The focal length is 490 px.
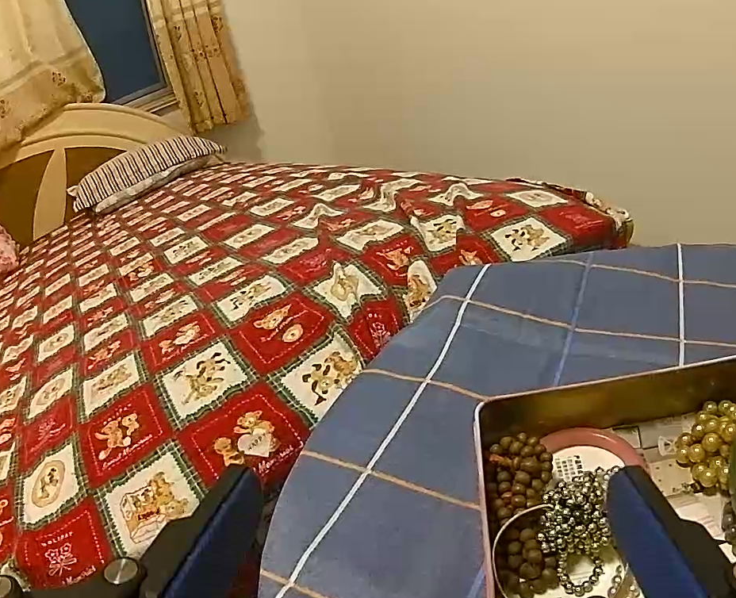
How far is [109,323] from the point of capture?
662 millimetres

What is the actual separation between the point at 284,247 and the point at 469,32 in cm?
133.7

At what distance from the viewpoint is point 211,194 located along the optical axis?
4.137 feet

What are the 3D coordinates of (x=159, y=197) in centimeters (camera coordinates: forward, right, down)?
(153.0, -71.2, -34.8)

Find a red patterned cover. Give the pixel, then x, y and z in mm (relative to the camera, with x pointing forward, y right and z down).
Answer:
[109,362], at (527, -314, 69)

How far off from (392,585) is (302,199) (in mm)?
804

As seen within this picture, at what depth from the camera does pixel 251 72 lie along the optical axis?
2.235 meters

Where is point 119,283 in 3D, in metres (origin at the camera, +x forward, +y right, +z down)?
(0.809, -0.455, -0.035)

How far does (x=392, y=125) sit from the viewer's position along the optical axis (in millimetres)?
2151

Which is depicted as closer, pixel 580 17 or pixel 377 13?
pixel 580 17

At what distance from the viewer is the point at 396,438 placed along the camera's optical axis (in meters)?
0.318

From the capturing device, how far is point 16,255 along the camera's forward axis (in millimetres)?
1467

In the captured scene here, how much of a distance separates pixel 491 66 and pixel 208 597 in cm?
181.0

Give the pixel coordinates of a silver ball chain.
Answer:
(575, 516)

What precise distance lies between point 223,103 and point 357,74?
0.641 m

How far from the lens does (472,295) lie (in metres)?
0.417

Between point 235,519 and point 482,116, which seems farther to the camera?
point 482,116

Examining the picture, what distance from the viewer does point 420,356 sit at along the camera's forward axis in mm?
384

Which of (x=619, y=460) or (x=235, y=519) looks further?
(x=619, y=460)
